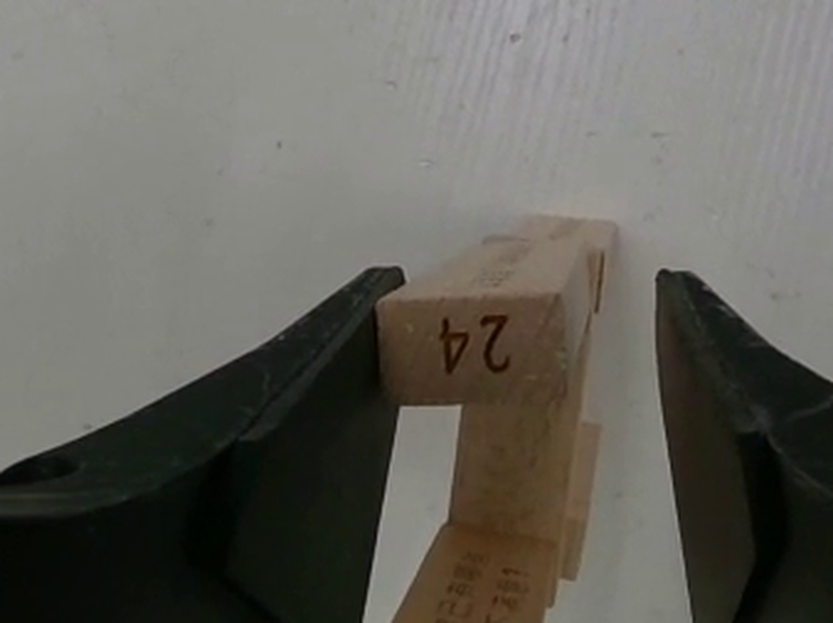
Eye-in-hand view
How far off are the gripper fingertips from the top plank at 481,345? I need it in meters. No need to be exact.
Answer:
The fingertips are 0.03 meters from the top plank at 481,345.
